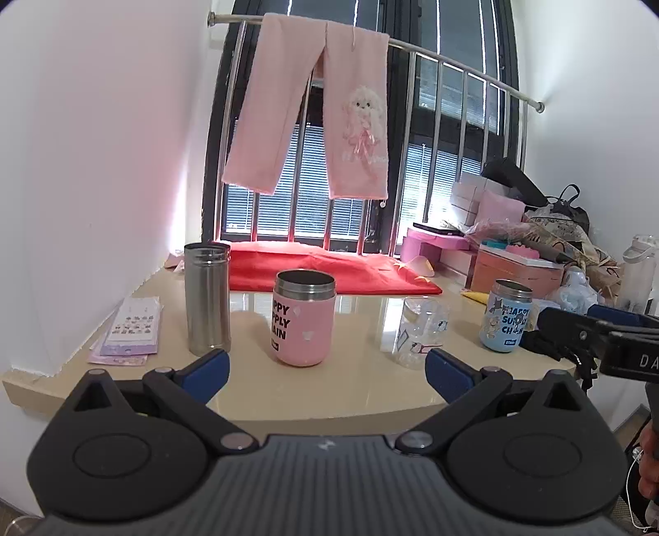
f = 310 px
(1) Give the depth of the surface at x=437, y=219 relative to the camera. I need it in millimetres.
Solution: 1189 millimetres
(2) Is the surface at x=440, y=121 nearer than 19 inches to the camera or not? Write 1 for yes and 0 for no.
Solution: 0
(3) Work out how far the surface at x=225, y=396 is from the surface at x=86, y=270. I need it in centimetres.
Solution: 29.9 centimetres
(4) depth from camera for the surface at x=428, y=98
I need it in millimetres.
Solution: 1097 millimetres
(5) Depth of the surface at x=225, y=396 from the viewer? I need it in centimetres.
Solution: 32.1 centimetres
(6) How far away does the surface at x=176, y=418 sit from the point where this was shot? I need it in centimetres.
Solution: 6.8 centimetres
